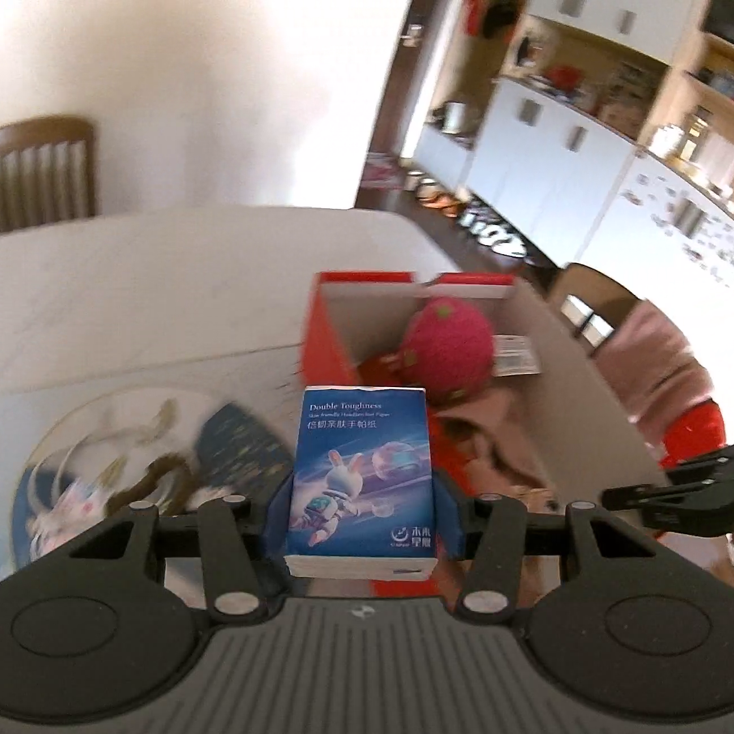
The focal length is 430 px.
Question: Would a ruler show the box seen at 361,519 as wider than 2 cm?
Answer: yes

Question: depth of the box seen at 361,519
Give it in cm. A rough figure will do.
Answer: 12 cm

